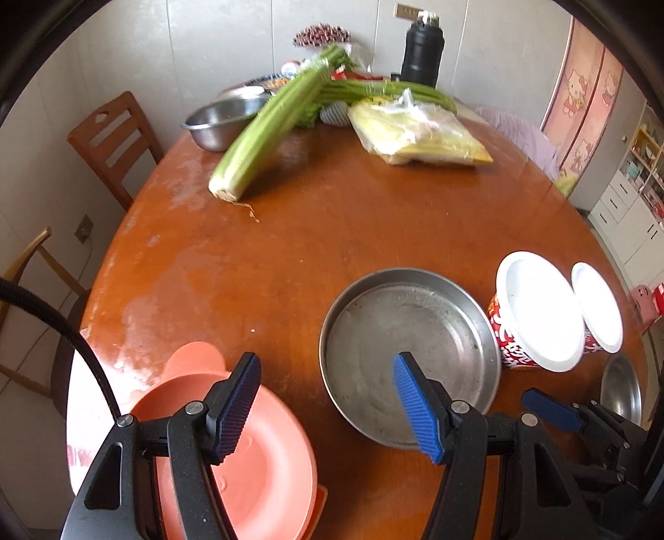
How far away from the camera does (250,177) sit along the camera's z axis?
0.850ft

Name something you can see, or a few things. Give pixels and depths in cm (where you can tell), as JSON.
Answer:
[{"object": "yellow bag", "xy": [419, 133], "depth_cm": 27.3}, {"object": "steel basin", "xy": [224, 121]}, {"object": "large white bowl", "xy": [540, 312], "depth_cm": 18.8}, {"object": "brown table", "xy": [332, 224], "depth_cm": 25.3}, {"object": "black flask", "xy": [423, 54]}, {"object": "flat steel dish", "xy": [373, 339], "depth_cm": 18.8}]

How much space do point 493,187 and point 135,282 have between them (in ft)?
1.647

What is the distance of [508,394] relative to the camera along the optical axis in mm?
162

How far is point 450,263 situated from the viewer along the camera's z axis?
0.231 meters

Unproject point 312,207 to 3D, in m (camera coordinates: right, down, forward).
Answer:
(-0.018, -0.090, 0.267)

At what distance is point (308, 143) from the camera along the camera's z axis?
1.163 ft

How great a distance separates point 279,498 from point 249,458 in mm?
33

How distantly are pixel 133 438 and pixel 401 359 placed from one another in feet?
0.368

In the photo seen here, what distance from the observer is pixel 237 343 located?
18.4cm

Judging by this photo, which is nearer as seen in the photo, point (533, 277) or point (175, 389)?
point (175, 389)

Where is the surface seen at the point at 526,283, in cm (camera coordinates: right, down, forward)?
(18.8, -0.7, 18.9)

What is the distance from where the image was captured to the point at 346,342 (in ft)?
0.606

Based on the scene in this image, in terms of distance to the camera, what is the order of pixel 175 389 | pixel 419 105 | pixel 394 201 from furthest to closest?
pixel 419 105 → pixel 394 201 → pixel 175 389

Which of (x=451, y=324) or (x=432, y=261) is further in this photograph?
(x=432, y=261)

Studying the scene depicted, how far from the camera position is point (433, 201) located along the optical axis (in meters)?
0.283

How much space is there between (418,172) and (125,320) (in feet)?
1.321

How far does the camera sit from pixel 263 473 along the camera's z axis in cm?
12.8
